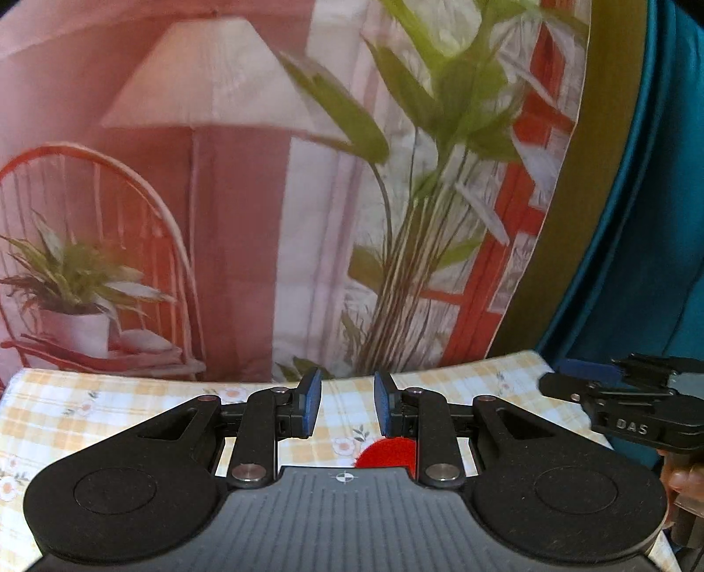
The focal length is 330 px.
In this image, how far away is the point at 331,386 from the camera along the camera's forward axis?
0.458m

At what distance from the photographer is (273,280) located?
426 mm

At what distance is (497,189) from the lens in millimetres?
400

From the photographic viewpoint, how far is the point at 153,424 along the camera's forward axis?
7.6 cm

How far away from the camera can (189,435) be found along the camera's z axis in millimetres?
71

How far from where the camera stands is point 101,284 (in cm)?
36.6

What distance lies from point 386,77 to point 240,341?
408 millimetres

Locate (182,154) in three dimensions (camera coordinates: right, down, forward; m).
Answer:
(-0.178, -0.157, 0.306)

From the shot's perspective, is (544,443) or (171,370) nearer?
(544,443)

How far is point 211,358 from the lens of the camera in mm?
489

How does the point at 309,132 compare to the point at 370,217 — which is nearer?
the point at 309,132

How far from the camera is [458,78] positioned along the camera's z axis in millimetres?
307

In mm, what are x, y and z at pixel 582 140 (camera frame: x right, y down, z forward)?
(422, -279, 421)

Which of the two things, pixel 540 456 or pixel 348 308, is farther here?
pixel 348 308

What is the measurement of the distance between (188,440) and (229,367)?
1.528 feet

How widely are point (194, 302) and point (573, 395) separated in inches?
17.41

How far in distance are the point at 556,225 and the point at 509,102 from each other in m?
0.285

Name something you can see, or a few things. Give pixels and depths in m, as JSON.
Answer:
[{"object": "checked tablecloth", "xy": [110, 409], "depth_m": 0.332}, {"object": "printed backdrop", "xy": [307, 198], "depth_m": 0.368}]
